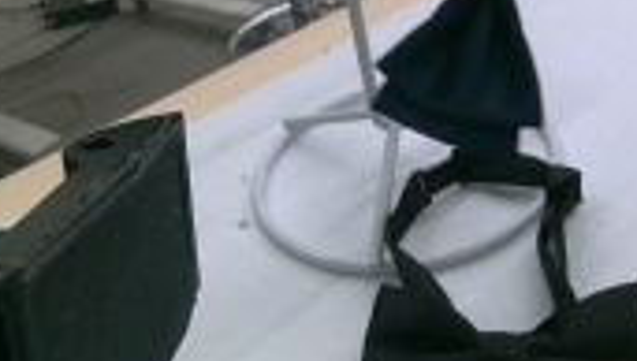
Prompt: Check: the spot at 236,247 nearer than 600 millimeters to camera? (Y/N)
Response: Y

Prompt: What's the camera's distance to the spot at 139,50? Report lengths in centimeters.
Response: ~199.6 centimeters

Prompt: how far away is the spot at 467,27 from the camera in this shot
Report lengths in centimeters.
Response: ~24.1 centimeters

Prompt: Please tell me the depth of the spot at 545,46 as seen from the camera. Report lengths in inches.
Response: ~16.8 inches

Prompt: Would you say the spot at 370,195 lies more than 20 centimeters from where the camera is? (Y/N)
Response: Y

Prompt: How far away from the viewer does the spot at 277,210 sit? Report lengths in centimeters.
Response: ~36.0 centimeters

